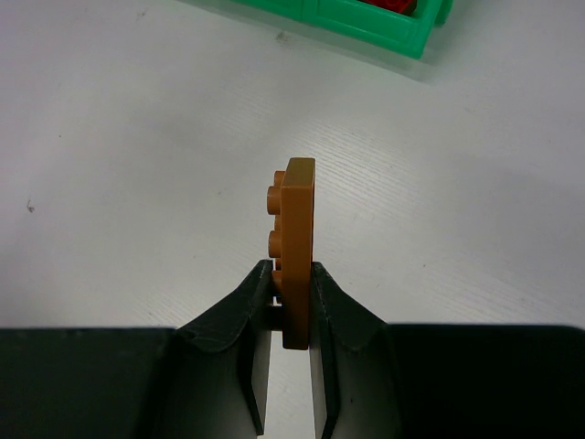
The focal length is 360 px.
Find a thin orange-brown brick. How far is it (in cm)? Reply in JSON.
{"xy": [297, 247], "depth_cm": 11.4}
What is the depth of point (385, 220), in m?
0.312
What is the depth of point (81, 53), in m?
0.454
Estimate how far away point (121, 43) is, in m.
0.439
